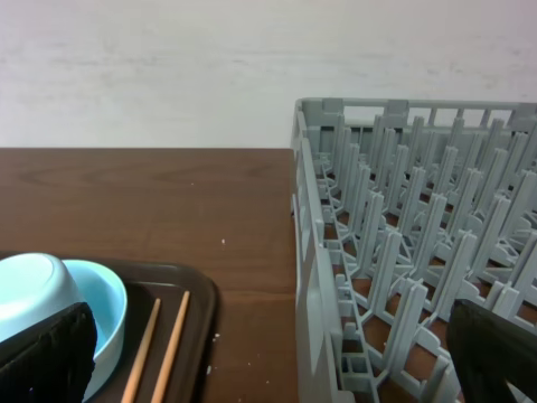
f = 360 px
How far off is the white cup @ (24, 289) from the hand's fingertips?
183 millimetres
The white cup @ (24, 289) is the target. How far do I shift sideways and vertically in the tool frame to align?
left by 141 millimetres, down by 65 millimetres
